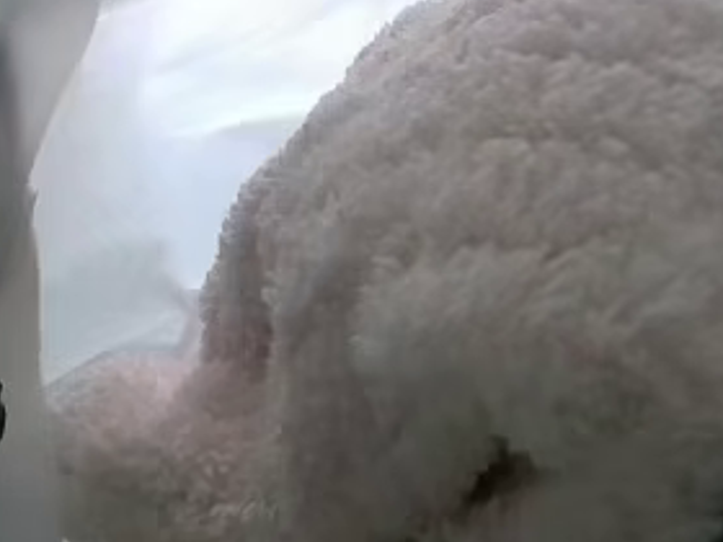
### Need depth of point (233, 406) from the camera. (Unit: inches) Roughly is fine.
4in

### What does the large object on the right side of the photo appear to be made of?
It appears to be made of a soft, fluffy, pile-textured fabric.

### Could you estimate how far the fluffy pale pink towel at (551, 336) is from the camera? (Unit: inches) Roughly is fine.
3in

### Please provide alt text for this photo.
A blurry close-up of a fluffy, pale pinkish-grey mound in front of a smooth, whitish background.

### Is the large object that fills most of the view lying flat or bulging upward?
It is bulging upward in a rounded mound.

